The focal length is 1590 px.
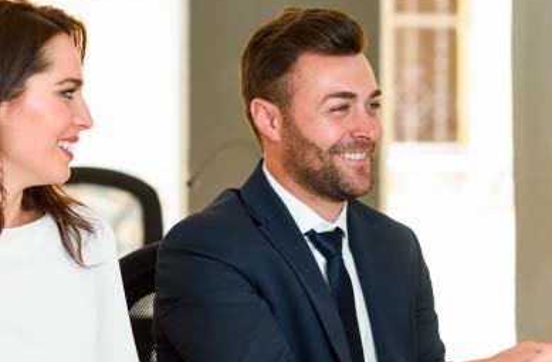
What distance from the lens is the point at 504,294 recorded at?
837cm

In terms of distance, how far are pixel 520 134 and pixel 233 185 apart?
240cm

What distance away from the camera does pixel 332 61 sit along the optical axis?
2819 millimetres

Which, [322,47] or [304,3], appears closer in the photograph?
[322,47]

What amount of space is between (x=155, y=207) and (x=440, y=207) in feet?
15.3

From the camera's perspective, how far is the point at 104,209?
405 centimetres

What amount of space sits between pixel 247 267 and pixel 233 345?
6.4 inches

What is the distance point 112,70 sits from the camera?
21.3 ft

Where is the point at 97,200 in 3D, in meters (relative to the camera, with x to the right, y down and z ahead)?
(-0.45, 0.05, 4.05)

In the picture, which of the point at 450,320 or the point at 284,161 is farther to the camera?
the point at 450,320

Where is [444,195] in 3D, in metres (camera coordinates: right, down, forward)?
(0.91, 0.08, 8.57)

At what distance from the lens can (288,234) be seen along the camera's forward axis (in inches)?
103

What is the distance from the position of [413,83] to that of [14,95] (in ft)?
21.6

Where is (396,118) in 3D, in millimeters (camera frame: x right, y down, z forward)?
(660, -343, 8697)

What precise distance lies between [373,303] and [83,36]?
67 centimetres

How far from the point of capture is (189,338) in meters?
2.49

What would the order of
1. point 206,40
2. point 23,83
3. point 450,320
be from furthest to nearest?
point 450,320, point 206,40, point 23,83

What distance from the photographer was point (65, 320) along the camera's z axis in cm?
227

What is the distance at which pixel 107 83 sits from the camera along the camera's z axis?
6.49 meters

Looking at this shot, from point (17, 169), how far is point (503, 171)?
649 cm

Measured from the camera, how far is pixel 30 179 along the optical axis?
2.28 meters

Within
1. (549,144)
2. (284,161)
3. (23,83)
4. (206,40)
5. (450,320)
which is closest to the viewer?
(23,83)

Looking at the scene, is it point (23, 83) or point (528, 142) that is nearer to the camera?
point (23, 83)
